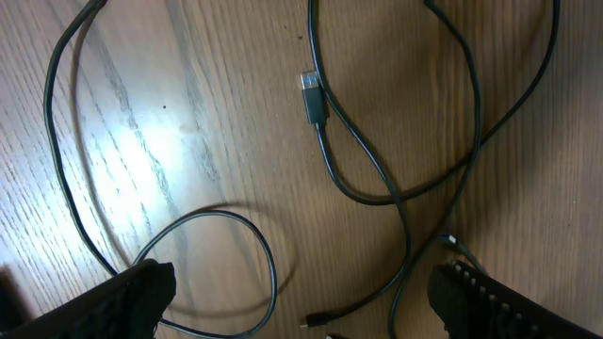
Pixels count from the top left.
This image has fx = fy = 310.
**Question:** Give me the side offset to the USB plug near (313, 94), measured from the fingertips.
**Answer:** right by 0.8 centimetres

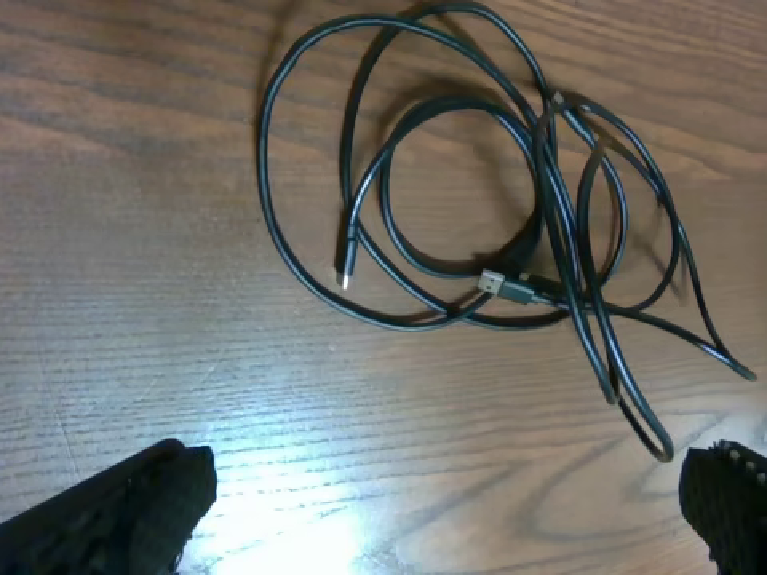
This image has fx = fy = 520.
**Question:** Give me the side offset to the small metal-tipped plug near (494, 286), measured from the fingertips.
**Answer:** right by 2.3 centimetres

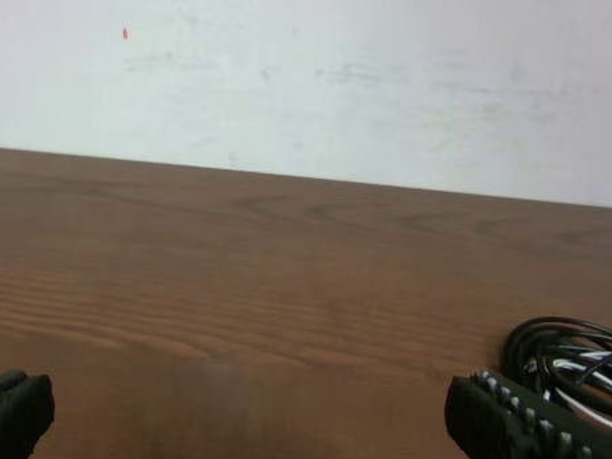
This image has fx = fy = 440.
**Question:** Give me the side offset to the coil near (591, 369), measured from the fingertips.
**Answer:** right by 24.6 centimetres

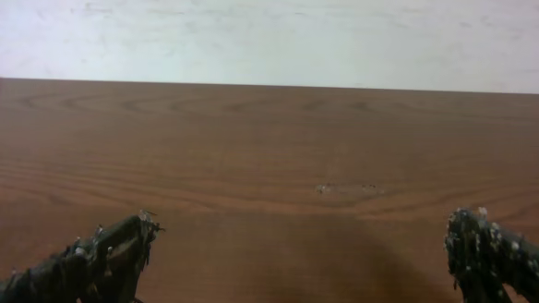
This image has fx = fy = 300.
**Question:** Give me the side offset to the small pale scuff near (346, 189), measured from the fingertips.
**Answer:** right by 6.3 centimetres

